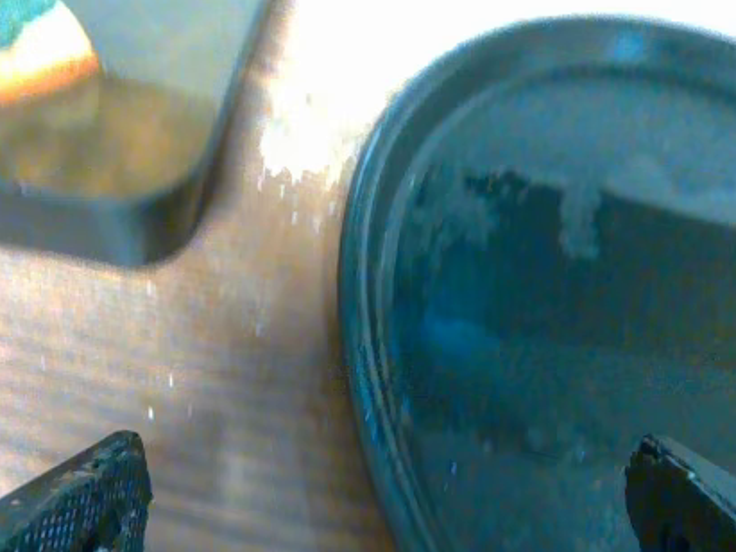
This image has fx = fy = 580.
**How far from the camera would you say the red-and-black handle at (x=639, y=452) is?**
The camera can't see the red-and-black handle from here.

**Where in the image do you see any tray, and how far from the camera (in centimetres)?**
(x=564, y=366), 19.2 cm

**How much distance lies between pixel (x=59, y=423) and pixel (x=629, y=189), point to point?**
22.8 cm

